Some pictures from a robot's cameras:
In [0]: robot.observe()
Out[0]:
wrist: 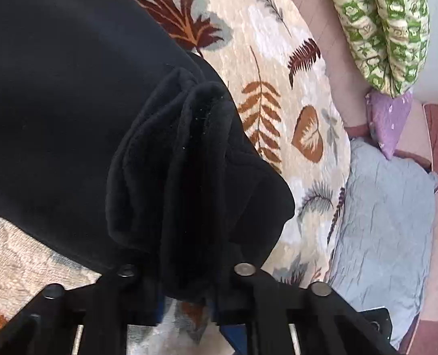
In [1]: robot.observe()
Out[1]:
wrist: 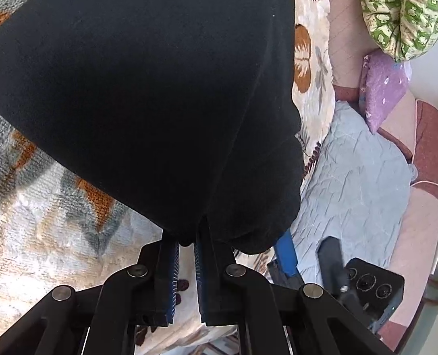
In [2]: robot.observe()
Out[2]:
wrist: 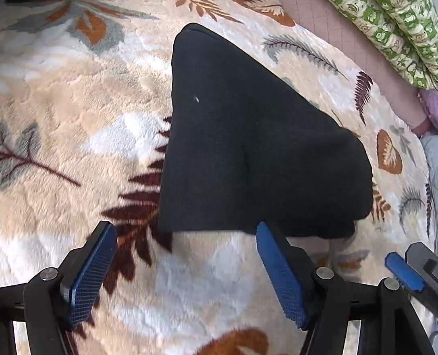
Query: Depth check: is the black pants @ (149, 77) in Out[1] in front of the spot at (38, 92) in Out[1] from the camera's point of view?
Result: No
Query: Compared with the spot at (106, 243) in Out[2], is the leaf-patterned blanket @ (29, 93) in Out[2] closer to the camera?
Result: No
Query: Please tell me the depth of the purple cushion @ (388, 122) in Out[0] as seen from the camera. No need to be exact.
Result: 702 mm
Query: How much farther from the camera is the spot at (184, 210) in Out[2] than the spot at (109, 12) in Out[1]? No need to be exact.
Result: 115 mm
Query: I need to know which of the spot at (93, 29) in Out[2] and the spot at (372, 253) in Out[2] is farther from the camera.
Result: The spot at (372, 253) in Out[2]
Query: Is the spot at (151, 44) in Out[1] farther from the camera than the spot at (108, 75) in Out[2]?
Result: No
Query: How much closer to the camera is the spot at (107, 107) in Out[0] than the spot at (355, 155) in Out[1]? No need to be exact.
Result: 506 mm
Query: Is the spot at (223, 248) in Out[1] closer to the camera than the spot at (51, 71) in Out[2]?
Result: Yes
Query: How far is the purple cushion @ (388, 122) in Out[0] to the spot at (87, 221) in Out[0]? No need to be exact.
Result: 914 mm
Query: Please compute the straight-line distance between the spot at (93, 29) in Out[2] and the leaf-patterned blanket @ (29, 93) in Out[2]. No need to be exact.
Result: 95 mm
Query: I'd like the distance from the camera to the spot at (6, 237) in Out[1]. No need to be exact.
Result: 75 mm
